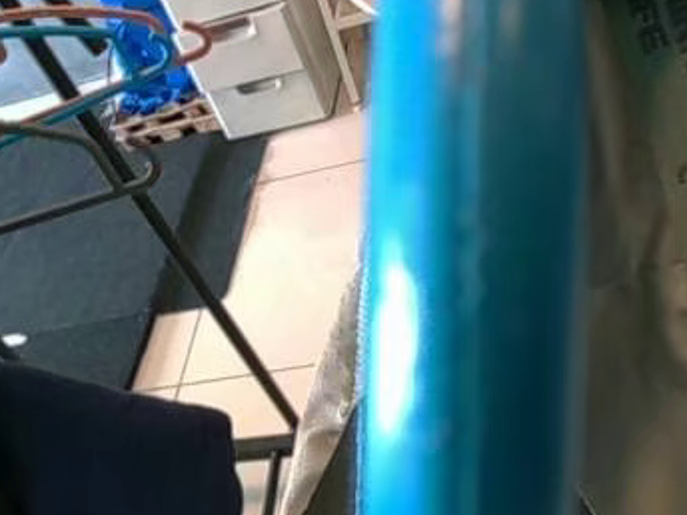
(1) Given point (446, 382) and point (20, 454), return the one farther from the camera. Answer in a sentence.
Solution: When point (446, 382) and point (20, 454) are compared by camera distance, the farther is point (20, 454).
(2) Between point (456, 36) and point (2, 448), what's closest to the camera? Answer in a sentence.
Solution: Of point (456, 36) and point (2, 448), the one in front from the camera's view is point (456, 36).
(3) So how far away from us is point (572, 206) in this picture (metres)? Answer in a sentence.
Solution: Point (572, 206) is at a depth of 0.06 meters.
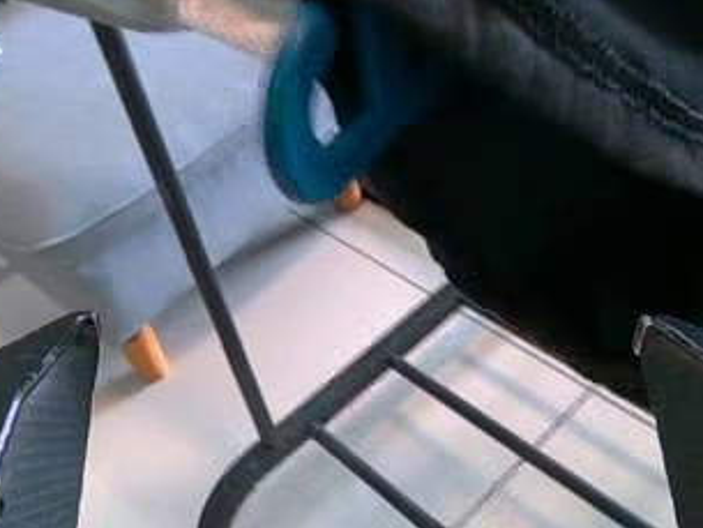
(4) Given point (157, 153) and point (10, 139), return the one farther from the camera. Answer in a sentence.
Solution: When point (157, 153) and point (10, 139) are compared by camera distance, the farther is point (10, 139).
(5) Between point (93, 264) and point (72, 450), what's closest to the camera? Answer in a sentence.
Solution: Of point (93, 264) and point (72, 450), the one in front from the camera's view is point (72, 450).
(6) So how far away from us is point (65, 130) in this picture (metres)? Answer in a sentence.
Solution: Point (65, 130) is at a depth of 0.87 meters.
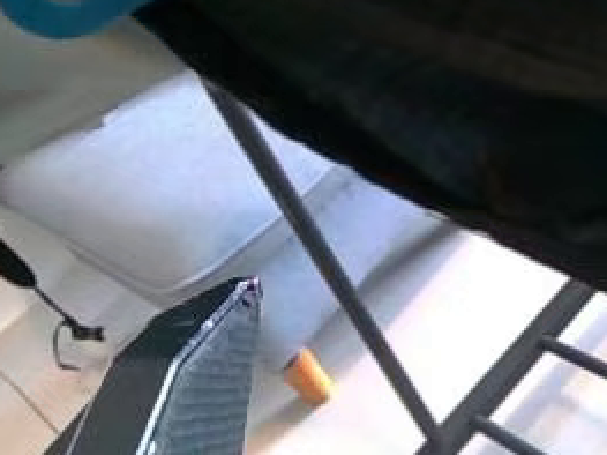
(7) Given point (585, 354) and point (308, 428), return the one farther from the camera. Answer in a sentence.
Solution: When point (585, 354) and point (308, 428) are compared by camera distance, the farther is point (308, 428).
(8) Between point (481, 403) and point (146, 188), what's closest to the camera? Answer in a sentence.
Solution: Of point (481, 403) and point (146, 188), the one in front from the camera's view is point (481, 403).
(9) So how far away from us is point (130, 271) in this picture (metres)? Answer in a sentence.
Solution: Point (130, 271) is at a depth of 0.93 meters.
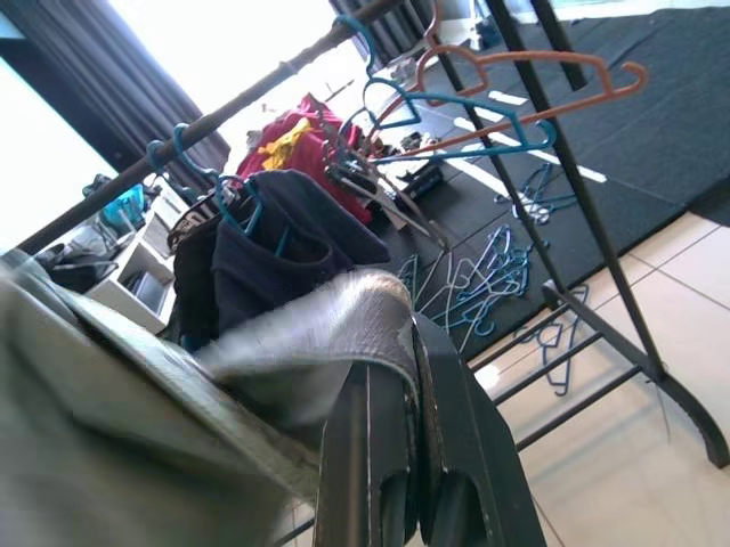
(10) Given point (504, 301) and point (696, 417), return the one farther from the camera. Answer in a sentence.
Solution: When point (504, 301) and point (696, 417) are compared by camera distance, the farther is point (504, 301).
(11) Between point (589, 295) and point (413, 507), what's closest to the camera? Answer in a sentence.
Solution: Of point (589, 295) and point (413, 507), the one in front from the camera's view is point (413, 507).
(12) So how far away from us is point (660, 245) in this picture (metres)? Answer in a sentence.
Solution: Point (660, 245) is at a depth of 1.09 meters.
